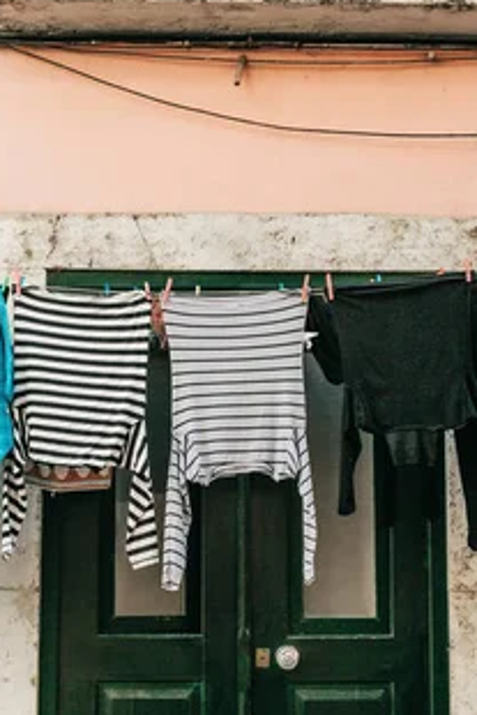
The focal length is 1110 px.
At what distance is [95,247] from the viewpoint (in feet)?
13.9

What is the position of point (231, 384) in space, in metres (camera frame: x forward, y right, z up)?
(3.76, -0.02, -0.09)

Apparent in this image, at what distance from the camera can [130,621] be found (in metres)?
4.15

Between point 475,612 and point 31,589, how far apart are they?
5.39 ft

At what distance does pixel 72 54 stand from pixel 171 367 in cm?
140

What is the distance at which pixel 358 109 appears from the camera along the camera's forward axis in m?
4.39

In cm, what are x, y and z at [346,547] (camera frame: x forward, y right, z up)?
(427, 42, -73)

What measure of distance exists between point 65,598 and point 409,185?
2051mm

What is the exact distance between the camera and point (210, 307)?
378 cm

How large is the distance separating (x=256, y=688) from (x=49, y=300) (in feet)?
5.33

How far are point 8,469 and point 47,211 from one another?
1075mm

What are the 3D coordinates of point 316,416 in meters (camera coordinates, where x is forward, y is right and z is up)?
(4.32, 0.30, -0.23)

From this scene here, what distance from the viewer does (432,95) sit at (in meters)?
4.40

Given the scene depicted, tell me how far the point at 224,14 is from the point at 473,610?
2.41 meters

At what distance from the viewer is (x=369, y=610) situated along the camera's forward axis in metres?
4.20

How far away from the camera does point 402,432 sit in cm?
374

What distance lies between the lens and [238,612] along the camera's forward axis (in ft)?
13.5

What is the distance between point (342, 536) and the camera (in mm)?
4275
